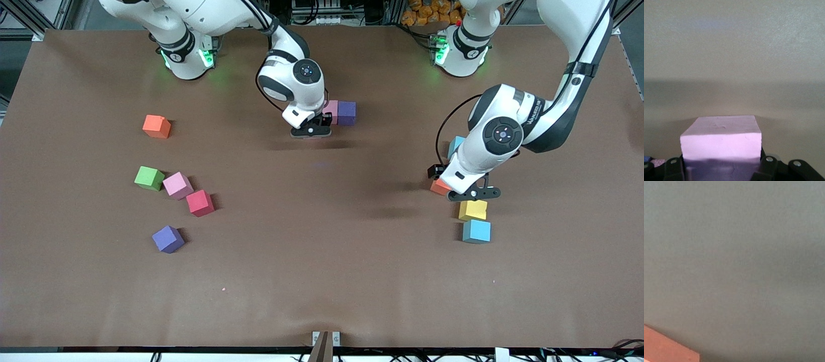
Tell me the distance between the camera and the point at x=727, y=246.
about 28.5 cm
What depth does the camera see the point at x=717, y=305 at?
about 29.0 cm
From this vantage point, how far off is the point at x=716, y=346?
about 29.5 cm
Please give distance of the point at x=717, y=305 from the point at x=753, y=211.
about 7.6 cm
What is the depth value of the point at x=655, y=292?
about 28.7 cm
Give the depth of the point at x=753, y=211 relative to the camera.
about 28.3 cm
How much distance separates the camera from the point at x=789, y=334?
about 29.6 cm
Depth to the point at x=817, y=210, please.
about 28.5 cm
